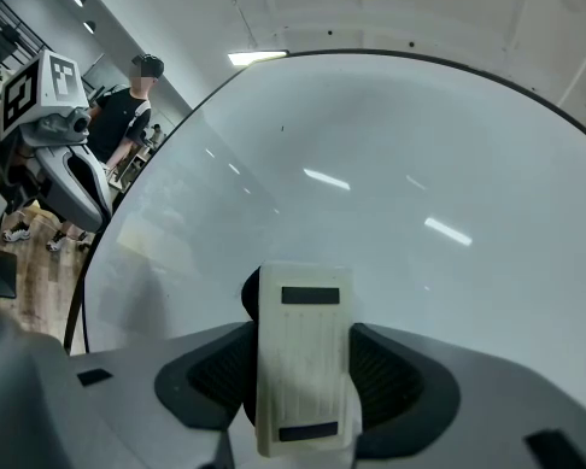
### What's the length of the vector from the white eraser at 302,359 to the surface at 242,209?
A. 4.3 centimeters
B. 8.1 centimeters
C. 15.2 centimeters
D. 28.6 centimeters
C

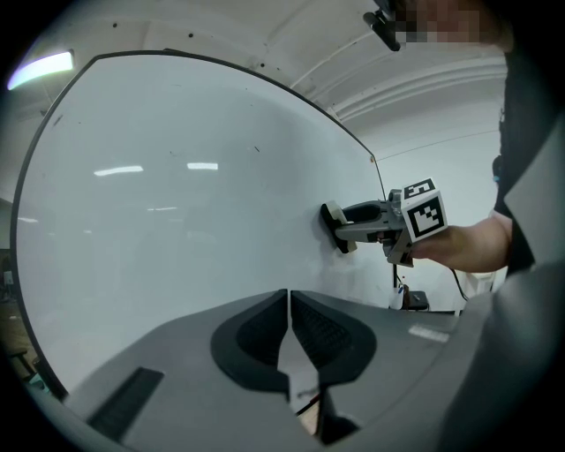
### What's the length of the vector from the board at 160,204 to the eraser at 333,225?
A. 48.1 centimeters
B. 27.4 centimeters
B

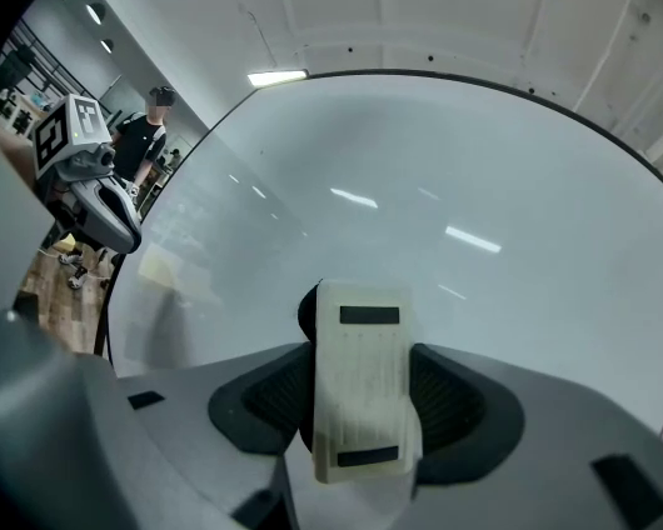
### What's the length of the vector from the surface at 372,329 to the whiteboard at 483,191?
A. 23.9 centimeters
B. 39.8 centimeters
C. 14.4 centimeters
C

